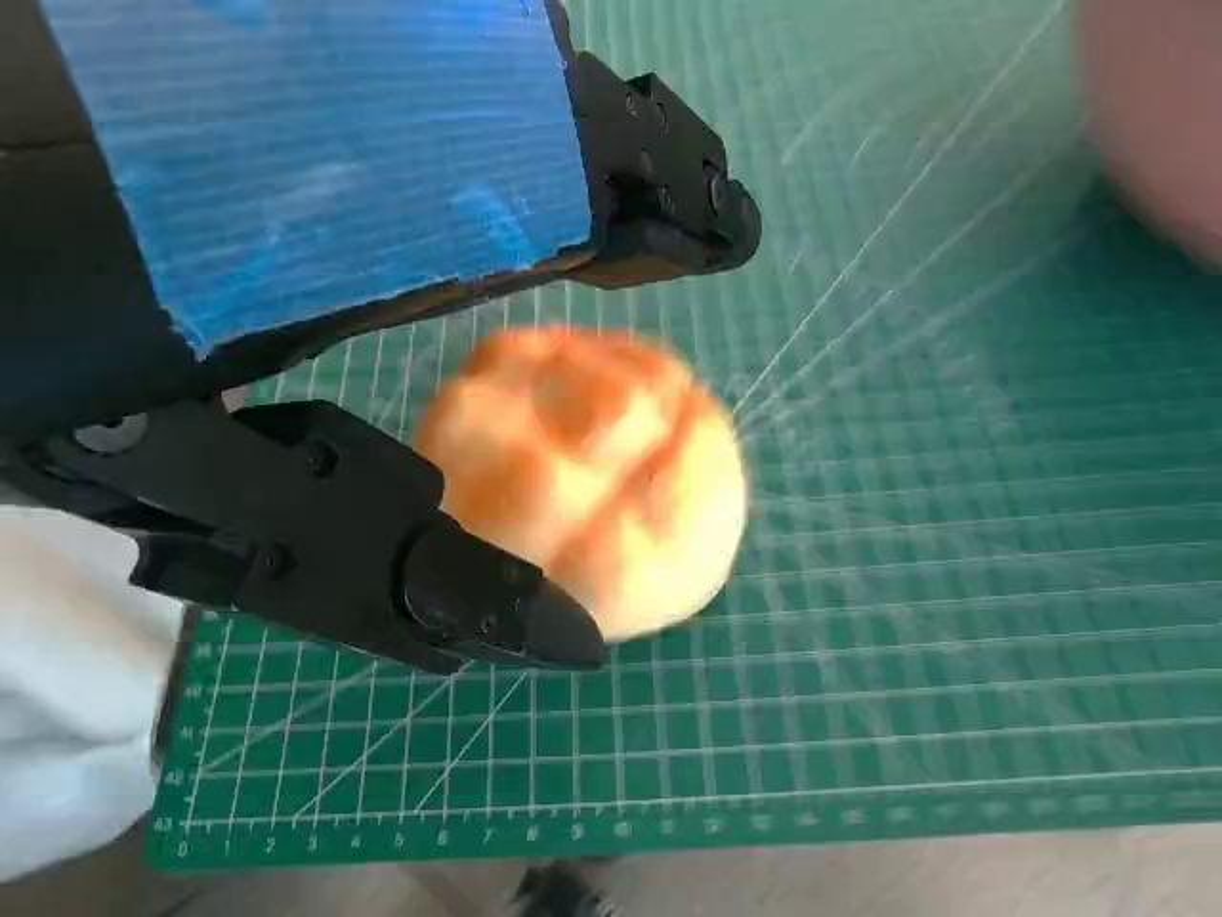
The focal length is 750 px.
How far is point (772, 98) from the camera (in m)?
0.26
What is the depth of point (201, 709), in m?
0.17
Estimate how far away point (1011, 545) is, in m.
0.18
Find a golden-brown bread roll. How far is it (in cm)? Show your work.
Position in the image: (587, 457)
Endpoints: (470, 362), (731, 568)
Apparent size = √((731 − 470)² + (568 − 362)²) = 333 px
Physical size ≈ 6.9 cm
Depth = focal length × physical size / apparent size = 750 × 6.9 / 333 = 15.5 cm
